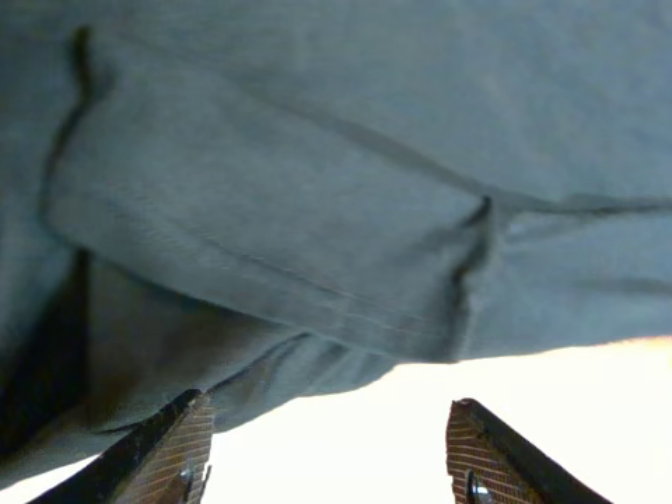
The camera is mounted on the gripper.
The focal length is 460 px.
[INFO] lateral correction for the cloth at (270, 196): left
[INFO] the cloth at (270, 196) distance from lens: 16.2 cm
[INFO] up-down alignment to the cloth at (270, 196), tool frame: up by 1.9 cm
